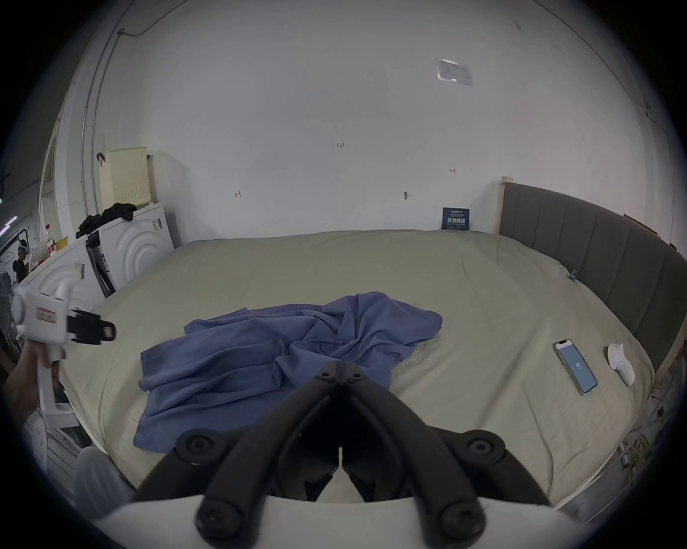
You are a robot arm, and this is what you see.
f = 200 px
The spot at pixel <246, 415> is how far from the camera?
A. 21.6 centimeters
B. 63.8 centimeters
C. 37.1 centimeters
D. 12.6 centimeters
A
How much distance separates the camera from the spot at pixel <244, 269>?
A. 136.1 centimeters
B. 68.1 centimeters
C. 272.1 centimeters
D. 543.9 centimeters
B
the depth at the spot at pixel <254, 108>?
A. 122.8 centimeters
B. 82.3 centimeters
B
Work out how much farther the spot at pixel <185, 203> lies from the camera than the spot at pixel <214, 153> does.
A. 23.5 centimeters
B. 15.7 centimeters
B
